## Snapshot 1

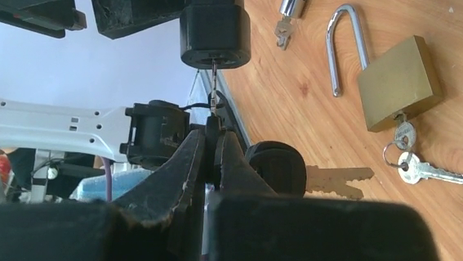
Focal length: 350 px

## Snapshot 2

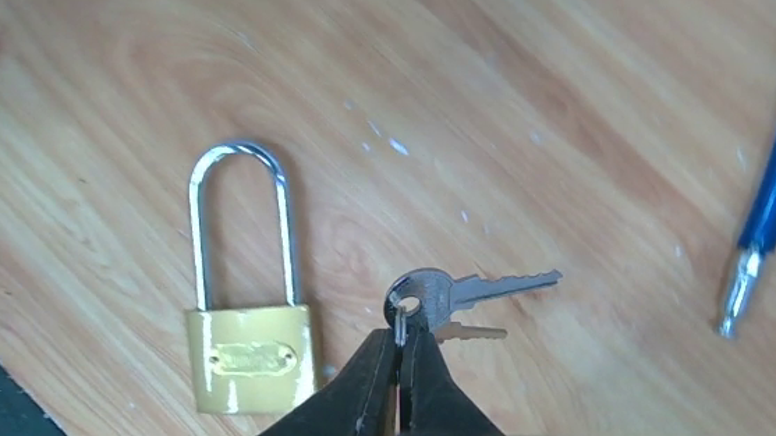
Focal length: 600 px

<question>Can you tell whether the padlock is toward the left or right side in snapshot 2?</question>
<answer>Left</answer>
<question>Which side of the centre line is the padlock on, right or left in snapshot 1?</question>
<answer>Right</answer>
